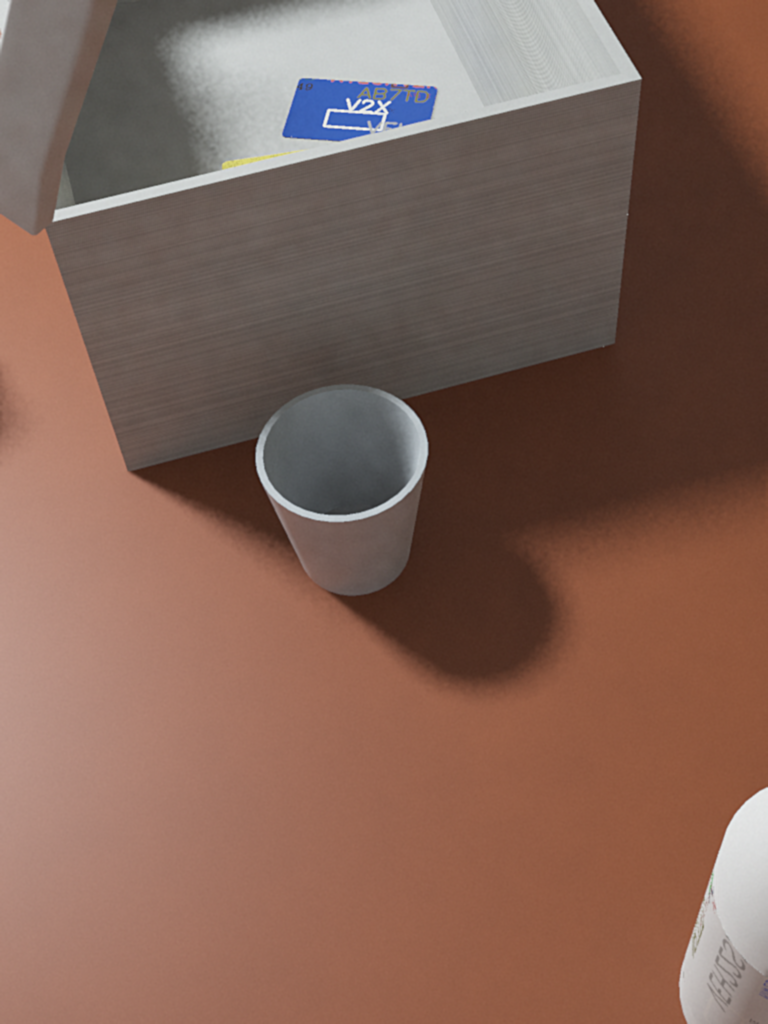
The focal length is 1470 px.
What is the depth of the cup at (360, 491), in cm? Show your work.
Physical size: about 9.5 cm
Edge pixels: (310, 391), (400, 572)
Apparent size = sqrt((400 - 310)^2 + (572 - 391)^2) = 202 px
Depth = focal length * physical size / apparent size = 1470 * 9.5 / 202 = 69.1 cm
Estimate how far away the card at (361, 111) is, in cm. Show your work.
Physical size: about 8.6 cm
Edge pixels: (290, 107), (431, 116)
Apparent size = sqrt((431 - 290)^2 + (116 - 107)^2) = 141 px
Depth = focal length * physical size / apparent size = 1470 * 8.6 / 141 = 89.7 cm
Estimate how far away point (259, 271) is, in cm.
65.8
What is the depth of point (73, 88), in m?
0.334
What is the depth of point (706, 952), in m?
0.512
